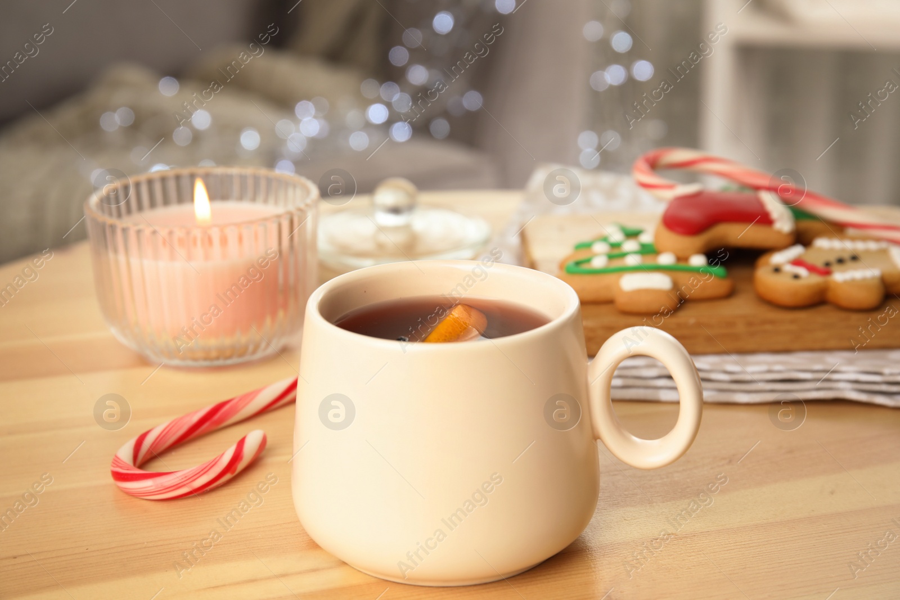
What's the minimum gripper opening that fits around the ribbed glass jar? Round it.
Answer:
9 cm
Is the white ceramic mug's width under 20 cm?
Answer:
yes
Quick one: the red and white candy cane at (191, 431) or the orange slice in drink, which is farther out from the camera?
Answer:
the red and white candy cane
The ribbed glass jar or the white ceramic mug: which one is nearer the camera?
Answer:
the white ceramic mug
What's the depth of the gingerbread cookie at (639, 273) in this frame? Round it.
Answer:
50 cm
